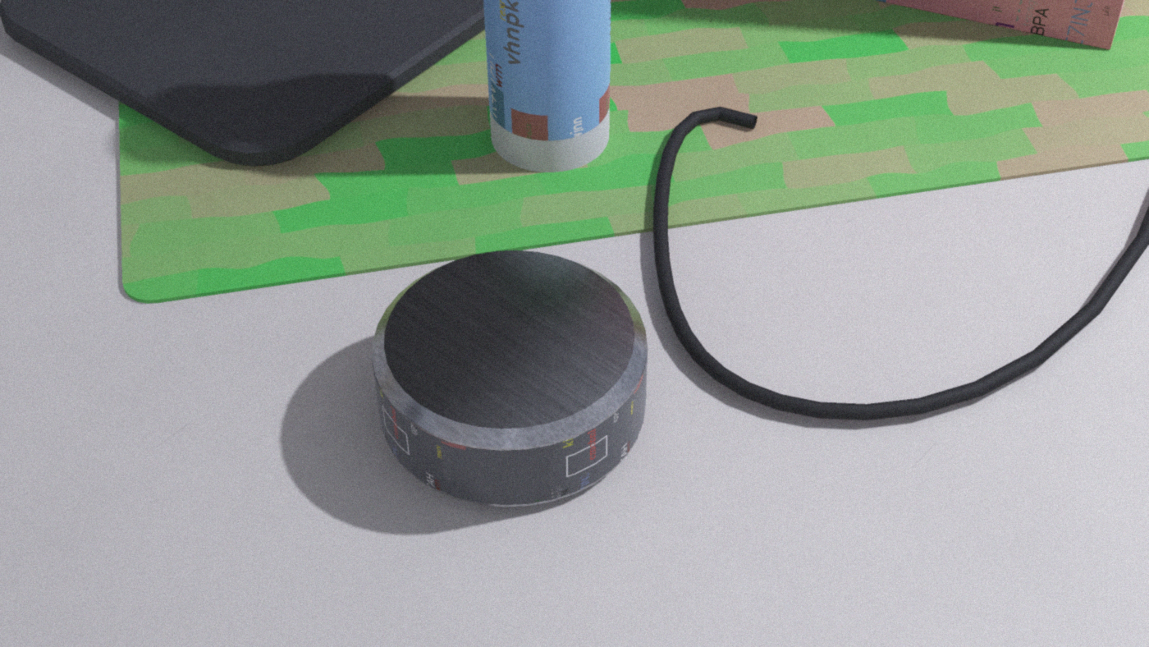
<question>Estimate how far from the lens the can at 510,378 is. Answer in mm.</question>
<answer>~495 millimetres</answer>
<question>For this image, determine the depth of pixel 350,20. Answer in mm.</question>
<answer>~668 millimetres</answer>
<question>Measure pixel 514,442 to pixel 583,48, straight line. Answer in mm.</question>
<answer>~166 millimetres</answer>
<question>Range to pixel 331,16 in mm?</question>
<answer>~670 millimetres</answer>
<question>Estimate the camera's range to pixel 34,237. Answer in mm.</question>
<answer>~594 millimetres</answer>
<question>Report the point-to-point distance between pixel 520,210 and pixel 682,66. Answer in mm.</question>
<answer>~107 millimetres</answer>
